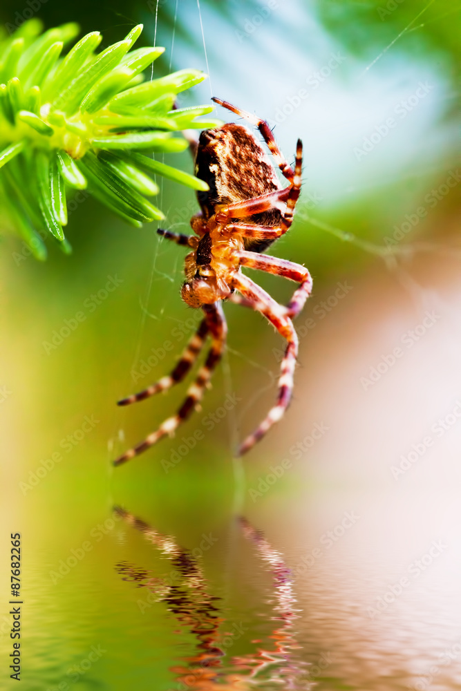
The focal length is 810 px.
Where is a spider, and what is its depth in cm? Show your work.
Location: (229, 250)
Opposite edges: (238, 452), (257, 117)
Span in the image = √((257 - 238)² + (452 - 117)²) = 336 px
True span ≈ 2.4 cm
Depth = focal length × true span / span in the image = 810 × 2.4 / 336 = 5.8 cm
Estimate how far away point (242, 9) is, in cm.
7.8
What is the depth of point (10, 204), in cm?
5.0
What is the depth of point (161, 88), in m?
0.045
